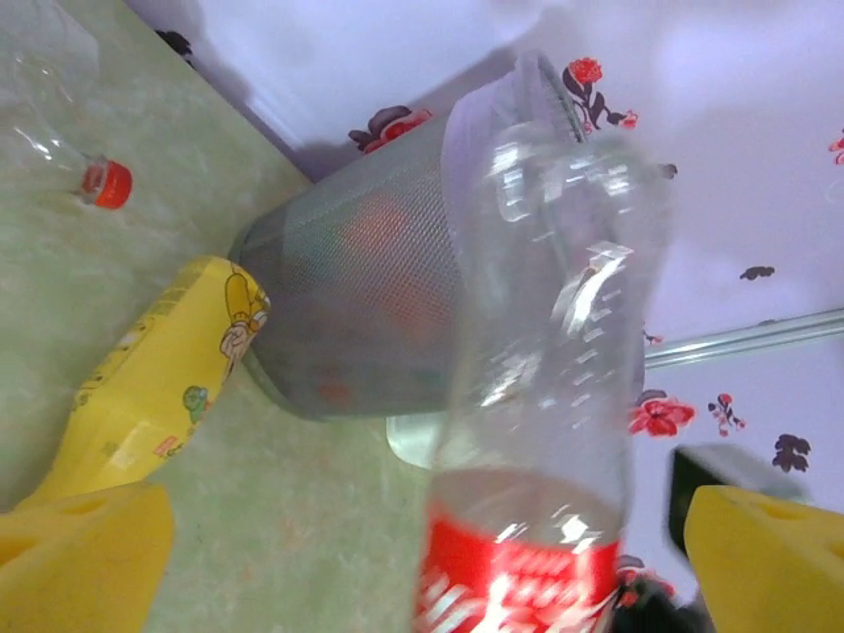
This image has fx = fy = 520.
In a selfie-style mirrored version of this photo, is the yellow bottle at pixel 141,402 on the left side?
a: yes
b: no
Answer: b
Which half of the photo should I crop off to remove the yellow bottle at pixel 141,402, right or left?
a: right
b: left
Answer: b
